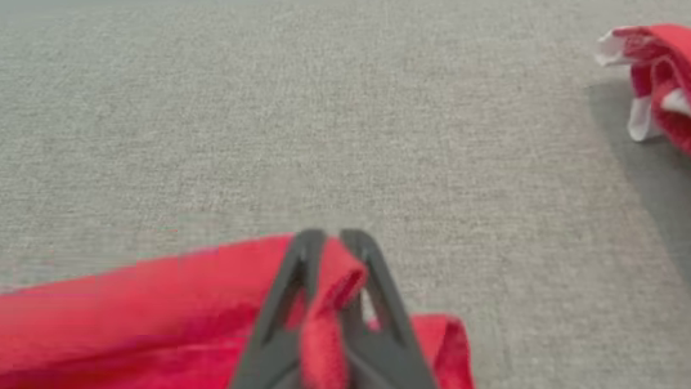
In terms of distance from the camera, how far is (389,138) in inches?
9.05

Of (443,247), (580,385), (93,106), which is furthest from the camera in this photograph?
(93,106)

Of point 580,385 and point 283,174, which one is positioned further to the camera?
point 283,174

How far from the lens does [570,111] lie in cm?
23.1

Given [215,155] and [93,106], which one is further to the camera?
[93,106]

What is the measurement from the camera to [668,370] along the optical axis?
0.16 meters

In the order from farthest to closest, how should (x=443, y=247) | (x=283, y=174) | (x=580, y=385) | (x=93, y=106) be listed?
(x=93, y=106) > (x=283, y=174) > (x=443, y=247) > (x=580, y=385)

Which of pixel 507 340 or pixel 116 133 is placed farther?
pixel 116 133

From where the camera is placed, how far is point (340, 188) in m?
0.21

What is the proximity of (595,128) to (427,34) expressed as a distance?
94 millimetres

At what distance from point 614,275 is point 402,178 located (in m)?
0.07

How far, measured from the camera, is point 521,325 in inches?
6.70

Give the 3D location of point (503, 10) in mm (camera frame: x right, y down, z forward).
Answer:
(73, -85, 297)

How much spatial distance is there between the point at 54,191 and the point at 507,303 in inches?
6.44

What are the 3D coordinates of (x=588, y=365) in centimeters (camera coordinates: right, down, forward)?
(6.2, 4.3, 16.1)

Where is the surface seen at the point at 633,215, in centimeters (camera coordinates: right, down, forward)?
(8.8, 0.6, 19.3)

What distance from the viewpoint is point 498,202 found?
0.664 ft

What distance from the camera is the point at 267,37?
0.30 m

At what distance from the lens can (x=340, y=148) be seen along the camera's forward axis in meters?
0.23

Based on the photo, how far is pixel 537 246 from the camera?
18.8 cm

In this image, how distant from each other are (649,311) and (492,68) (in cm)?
12.1

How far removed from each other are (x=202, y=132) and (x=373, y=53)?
83mm

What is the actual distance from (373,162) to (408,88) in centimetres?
4.6
